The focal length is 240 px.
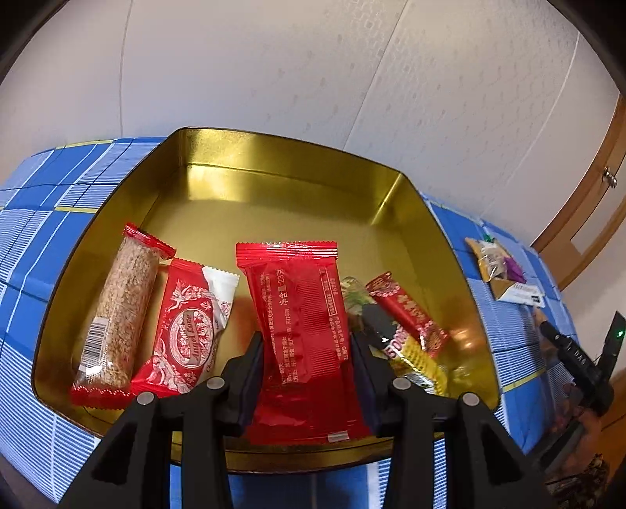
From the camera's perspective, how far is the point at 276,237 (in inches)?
8.06

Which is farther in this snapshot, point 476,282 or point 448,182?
point 448,182

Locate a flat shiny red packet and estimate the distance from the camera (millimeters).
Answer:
[301,325], 109 millimeters

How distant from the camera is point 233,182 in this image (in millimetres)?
238

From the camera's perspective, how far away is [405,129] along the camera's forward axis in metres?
0.32

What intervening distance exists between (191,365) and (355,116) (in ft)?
1.21

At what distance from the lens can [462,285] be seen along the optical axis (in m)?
0.17

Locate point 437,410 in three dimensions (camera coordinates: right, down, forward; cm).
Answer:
(4.5, 4.8, 6.3)

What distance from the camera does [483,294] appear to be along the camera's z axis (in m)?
0.25

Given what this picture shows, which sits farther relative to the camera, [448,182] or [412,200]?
[448,182]

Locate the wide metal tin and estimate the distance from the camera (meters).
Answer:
(274, 188), 0.249 meters

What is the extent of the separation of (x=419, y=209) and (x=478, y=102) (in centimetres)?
28.3

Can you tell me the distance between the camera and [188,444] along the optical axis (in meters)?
0.04

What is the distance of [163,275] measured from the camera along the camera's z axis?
0.482 feet

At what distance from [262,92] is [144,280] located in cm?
30.1

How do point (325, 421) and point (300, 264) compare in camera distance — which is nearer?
point (325, 421)

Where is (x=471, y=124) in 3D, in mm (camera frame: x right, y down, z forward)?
(291, -261, 288)

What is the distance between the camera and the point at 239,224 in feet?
0.67

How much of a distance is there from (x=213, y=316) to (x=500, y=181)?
59.1cm
